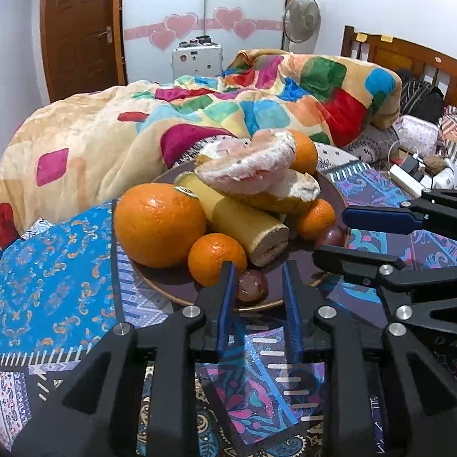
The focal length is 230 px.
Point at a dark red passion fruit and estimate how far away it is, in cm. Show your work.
Position in the image: (252, 287)
Endpoints: (252, 269), (252, 303)
Size in pixels = 303 - 269 = 34 px
Actual size ≈ 2.0 cm
Distance from the camera = focal length * actual size / size in pixels = 230 * 2.0 / 34 = 13.5 cm
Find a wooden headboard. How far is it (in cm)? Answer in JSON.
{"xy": [411, 60], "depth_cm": 90.8}
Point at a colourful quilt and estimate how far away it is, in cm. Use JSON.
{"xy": [184, 124], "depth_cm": 38.7}
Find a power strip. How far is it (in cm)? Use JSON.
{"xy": [407, 181], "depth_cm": 55.6}
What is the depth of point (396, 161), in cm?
68.5
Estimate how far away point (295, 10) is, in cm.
119.5
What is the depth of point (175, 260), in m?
0.14
